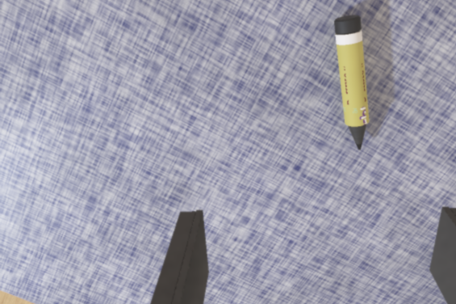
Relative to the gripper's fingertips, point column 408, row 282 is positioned 102 mm to the right, 170 mm down and 153 mm forward.
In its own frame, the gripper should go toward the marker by 38 mm to the right and 3 mm up.
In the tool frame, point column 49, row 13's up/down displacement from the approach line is 36 mm up.
